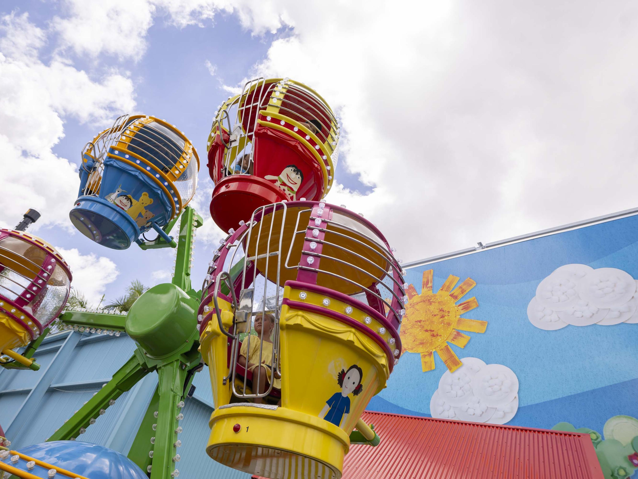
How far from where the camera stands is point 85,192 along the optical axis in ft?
22.3

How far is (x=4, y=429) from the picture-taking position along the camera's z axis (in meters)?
12.2

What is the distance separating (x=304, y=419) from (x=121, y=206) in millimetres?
4777

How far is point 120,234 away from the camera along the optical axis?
6.66 metres

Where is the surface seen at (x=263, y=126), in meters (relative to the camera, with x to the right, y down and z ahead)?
(-0.67, -1.36, 5.34)

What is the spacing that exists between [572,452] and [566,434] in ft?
2.91

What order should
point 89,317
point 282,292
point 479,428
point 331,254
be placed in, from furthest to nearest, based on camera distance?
point 479,428
point 89,317
point 331,254
point 282,292

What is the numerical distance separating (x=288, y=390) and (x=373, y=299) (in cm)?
152

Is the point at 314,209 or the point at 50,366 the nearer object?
the point at 314,209

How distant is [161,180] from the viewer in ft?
22.1

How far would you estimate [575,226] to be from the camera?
550 inches

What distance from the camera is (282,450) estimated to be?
292 cm

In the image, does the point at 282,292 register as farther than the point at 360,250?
No

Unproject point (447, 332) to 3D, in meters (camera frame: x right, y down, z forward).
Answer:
(4.34, 3.13, 14.82)

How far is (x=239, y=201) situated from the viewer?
5231mm

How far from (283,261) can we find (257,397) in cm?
176

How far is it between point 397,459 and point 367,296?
6713 millimetres

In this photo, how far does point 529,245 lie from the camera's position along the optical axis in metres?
14.7

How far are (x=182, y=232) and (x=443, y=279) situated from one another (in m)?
11.6

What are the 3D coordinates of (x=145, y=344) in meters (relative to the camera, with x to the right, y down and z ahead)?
(-1.98, 1.20, 5.05)

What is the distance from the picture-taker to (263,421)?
3011mm

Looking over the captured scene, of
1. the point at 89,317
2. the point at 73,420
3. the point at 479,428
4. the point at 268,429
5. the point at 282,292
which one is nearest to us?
the point at 268,429

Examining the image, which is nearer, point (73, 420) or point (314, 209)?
point (314, 209)
